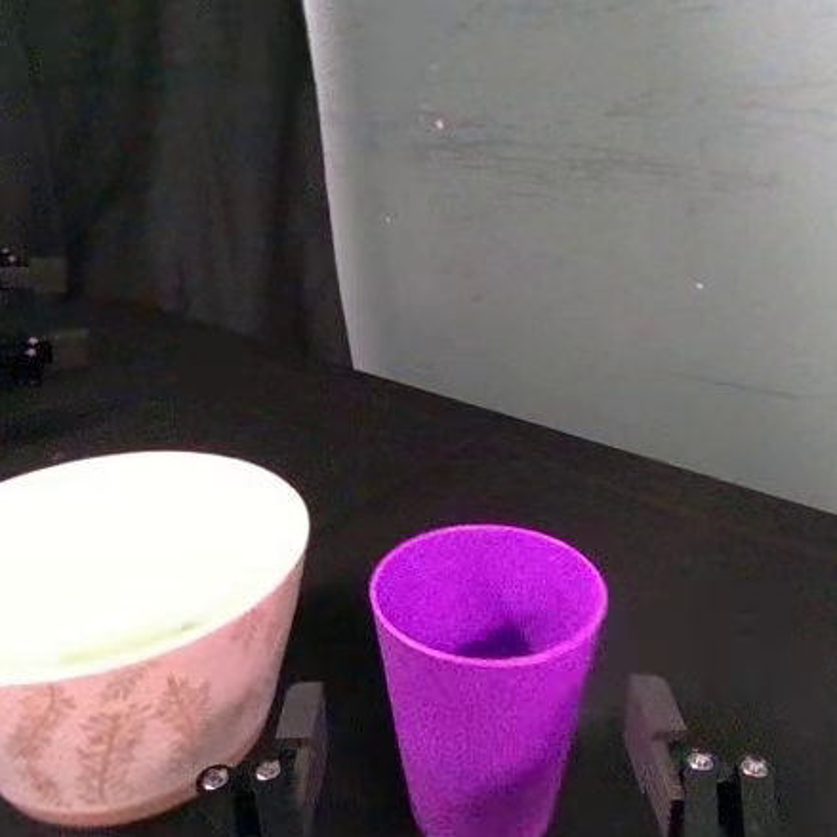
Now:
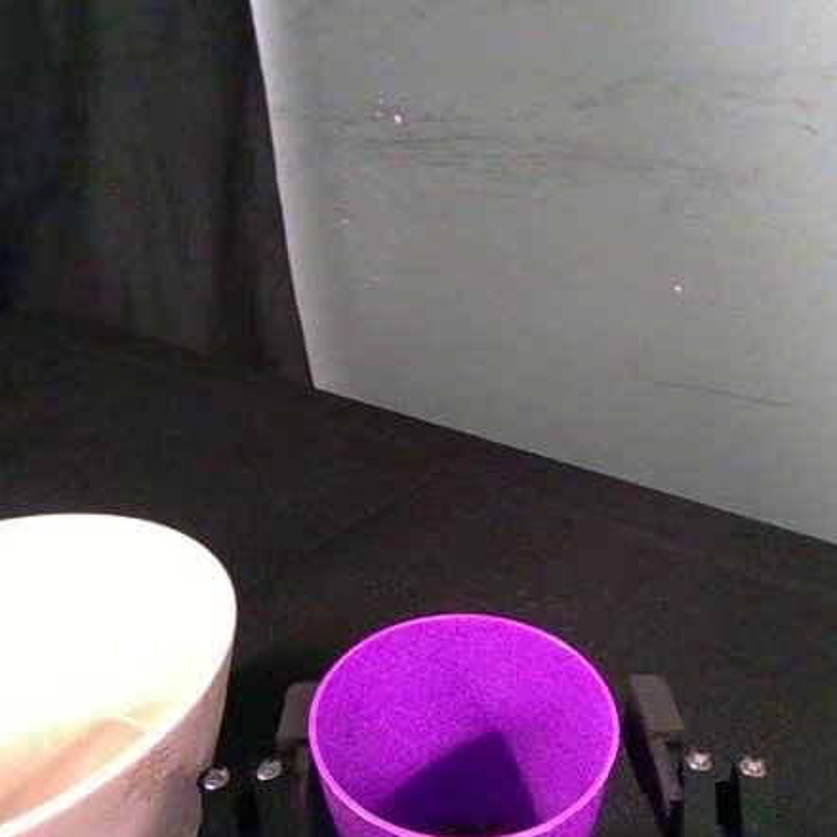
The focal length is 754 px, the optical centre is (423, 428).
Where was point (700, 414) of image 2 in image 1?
[719, 406]
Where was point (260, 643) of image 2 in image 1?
[320, 576]
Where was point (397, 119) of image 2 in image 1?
[439, 124]
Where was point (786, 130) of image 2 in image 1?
[804, 139]
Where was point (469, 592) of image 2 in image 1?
hidden
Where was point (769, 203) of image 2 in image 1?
[787, 206]
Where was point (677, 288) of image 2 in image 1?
[699, 285]
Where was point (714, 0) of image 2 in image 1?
[738, 17]
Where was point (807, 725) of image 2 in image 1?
[781, 651]
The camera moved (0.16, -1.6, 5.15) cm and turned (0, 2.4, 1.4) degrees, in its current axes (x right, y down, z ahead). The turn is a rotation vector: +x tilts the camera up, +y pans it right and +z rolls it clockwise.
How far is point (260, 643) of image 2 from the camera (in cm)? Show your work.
In image 1: (320, 576)
Lens distortion: small
Corrected for the turn = (320, 576) rotated by (0, -2.4, -1.4) degrees = (291, 580)
Shift in y = 580 − 643 = -63 px
Pixels from centre = 580 − 428 = 152 px
Depth = (focal length × move down − pixels from centre × move ahead) / shift = (754 × (-1.6) − 152 × 5.15) / (-63) = (-1206.4 − 782.8) / (-63) = -1989.2 / (-63) = 31.6 cm
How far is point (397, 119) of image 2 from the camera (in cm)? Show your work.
In image 1: (439, 124)
Lens distortion: small
Corrected for the turn = (439, 124) rotated by (0, -2.4, -1.4) degrees = (400, 124)
Shift in y = 124 − 119 = 5 px, too small to triangulate
Depth by eye ≈ 79.3 cm
